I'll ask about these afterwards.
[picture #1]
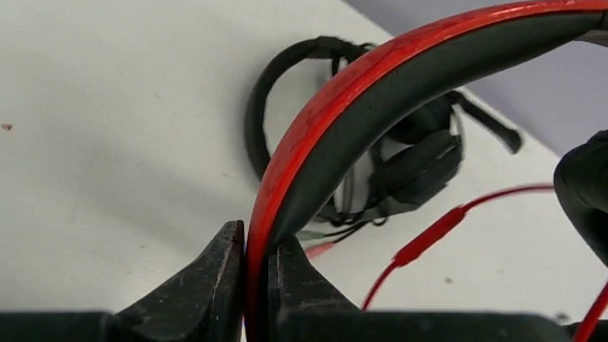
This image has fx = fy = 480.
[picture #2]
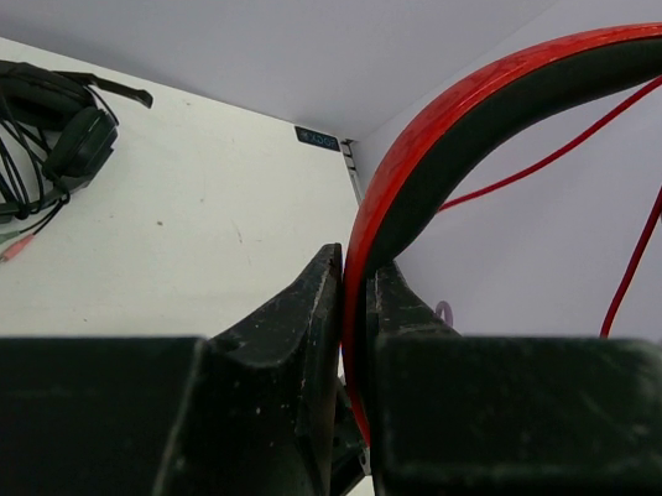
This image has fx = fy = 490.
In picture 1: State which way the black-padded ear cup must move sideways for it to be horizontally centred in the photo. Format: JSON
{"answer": "left"}
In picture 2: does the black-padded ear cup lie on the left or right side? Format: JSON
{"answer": "left"}
